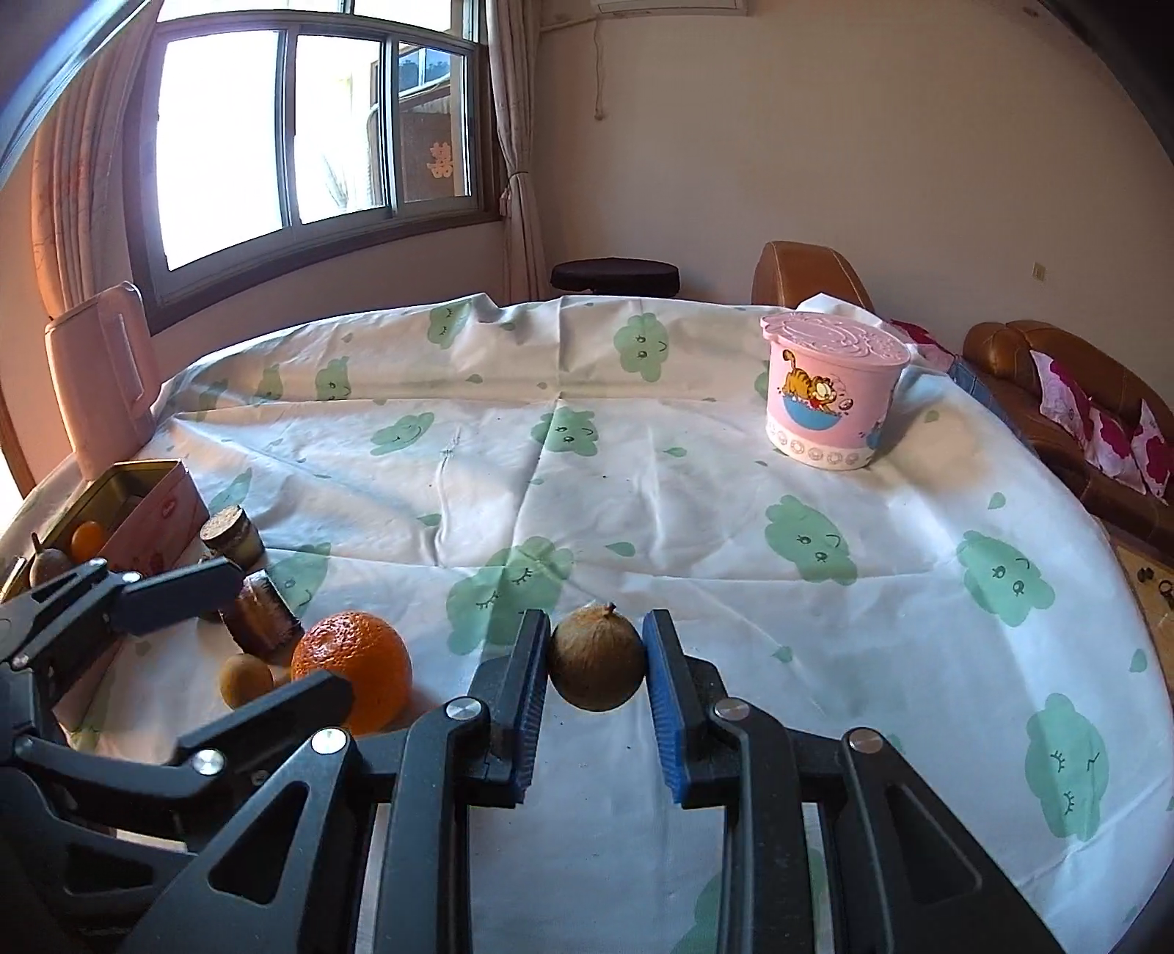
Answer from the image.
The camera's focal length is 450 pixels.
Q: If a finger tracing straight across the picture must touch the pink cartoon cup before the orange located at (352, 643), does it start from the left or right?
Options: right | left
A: right
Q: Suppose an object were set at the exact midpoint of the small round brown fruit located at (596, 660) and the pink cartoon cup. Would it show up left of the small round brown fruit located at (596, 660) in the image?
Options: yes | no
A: no
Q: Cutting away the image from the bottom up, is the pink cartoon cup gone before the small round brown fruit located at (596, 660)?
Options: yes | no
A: no
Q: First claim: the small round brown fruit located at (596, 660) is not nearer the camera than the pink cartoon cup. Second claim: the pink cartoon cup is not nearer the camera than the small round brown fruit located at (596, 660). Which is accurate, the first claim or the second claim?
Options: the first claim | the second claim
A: the second claim
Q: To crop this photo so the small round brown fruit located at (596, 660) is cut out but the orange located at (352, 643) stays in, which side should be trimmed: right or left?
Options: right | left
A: right
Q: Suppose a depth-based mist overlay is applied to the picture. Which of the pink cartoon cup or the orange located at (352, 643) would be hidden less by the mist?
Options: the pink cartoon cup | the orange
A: the orange
